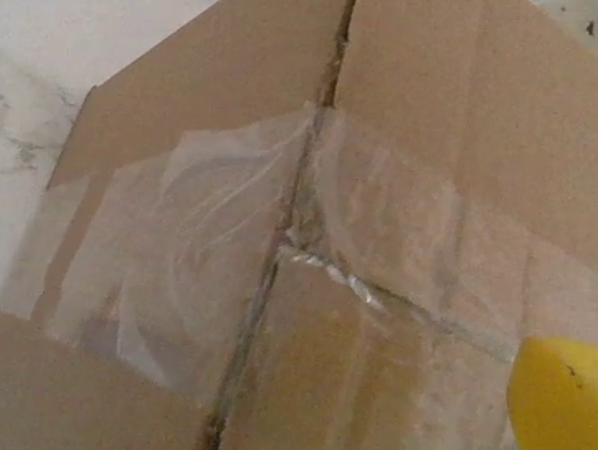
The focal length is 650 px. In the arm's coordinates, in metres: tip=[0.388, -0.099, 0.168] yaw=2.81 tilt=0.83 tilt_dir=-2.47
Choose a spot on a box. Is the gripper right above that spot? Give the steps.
Box: at (395, 270)
Going straight down, the gripper lands at: (233, 369)
Gap right in the picture ~ 0.020 m
Gap up in the picture ~ 0.014 m
Picture right, in the arm's axes = (cos(yaw), sin(yaw)) = (cos(2.81), sin(2.81)) = (-0.946, 0.326)
Picture up, in the arm's axes = (-sin(yaw), cos(yaw)) = (-0.326, -0.946)
Move = gap right * picture right + gap up * picture up = 0.020 * (-0.946, 0.326) + 0.014 * (-0.326, -0.946) = (-0.023, -0.007) m
New position = tip + move = (0.388, -0.099) + (-0.023, -0.007) = (0.365, -0.106) m
Distance to move = sqrt((-0.023)**2 + (-0.007)**2) = 0.024 m
Lined up (within 0.02 m)? 0.024 >= 0.02, so no
